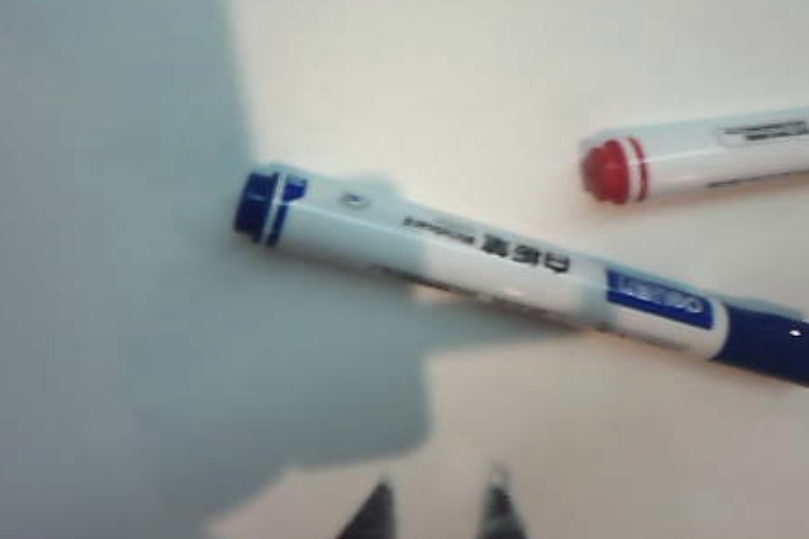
From the viewpoint of someone looking back toward the camera, is the red-capped marker located at (640, 163) on their right or left? left
To tow the red-capped marker located at (640, 163) farther from the blue-capped marker located at (299, 213), which way should the robot drag it, right or left? right
